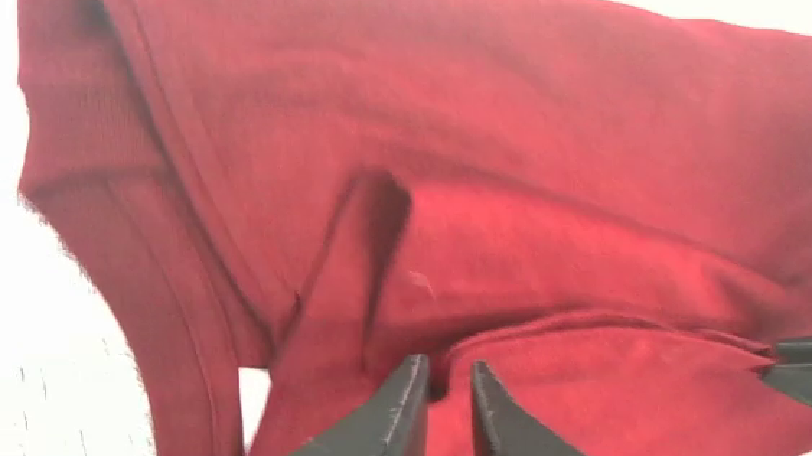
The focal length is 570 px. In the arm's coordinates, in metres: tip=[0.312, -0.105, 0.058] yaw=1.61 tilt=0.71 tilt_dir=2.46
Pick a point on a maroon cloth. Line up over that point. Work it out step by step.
Maroon cloth: pixel (606, 267)
Going straight down, the gripper lands at: (399, 330)
Gap right in the picture ~ 0.082 m
Gap up in the picture ~ 0.008 m
Picture right, in the arm's axes = (cos(yaw), sin(yaw)) = (cos(1.61), sin(1.61)) = (-0.039, 0.999)
Picture up, in the arm's axes = (-sin(yaw), cos(yaw)) = (-0.999, -0.039)
Move = gap right * picture right + gap up * picture up = 0.082 * (-0.039, 0.999) + 0.008 * (-0.999, -0.039) = (-0.011, 0.082) m
Target = tip + move = (0.312, -0.105) + (-0.011, 0.082) = (0.301, -0.023) m
Length of the move = sqrt((-0.011)**2 + 0.082**2) = 0.083 m
Already lined up (within 0.02 m)? 0.083 >= 0.02, so no
